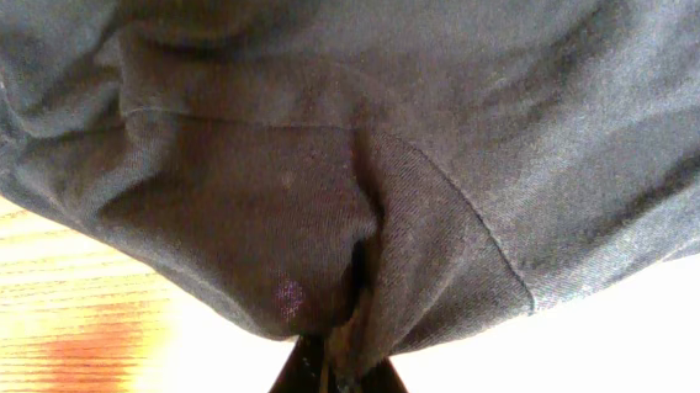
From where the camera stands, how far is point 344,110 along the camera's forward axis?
130 millimetres

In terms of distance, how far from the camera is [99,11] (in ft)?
0.374

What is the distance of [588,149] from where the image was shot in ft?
0.486

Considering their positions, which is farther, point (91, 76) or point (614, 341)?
point (614, 341)

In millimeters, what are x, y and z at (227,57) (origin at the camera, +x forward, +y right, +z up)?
(122, -38, 43)

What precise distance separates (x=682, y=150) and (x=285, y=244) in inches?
6.01

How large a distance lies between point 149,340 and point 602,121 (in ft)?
0.693

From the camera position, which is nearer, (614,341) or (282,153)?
(282,153)

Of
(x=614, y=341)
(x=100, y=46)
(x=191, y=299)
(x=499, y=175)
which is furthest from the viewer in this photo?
(x=614, y=341)

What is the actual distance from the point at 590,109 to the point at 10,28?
0.612 ft

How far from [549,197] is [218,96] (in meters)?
0.121

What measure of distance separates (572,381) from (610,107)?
0.193m

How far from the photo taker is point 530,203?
14.7cm

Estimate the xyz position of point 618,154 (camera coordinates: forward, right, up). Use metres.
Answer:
(0.151, 0.101, 0.016)

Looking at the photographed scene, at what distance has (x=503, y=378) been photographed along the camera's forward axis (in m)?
0.243

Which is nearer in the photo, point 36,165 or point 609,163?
point 36,165

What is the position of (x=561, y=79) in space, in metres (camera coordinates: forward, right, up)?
(0.137, 0.072, 0.040)

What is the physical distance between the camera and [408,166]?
0.134m

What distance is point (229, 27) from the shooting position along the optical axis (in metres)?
0.119

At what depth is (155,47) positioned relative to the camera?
119 millimetres

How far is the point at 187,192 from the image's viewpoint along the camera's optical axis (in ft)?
0.423

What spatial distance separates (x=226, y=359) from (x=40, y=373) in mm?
87

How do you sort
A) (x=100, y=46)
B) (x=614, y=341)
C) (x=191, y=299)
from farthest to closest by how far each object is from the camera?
(x=614, y=341)
(x=191, y=299)
(x=100, y=46)
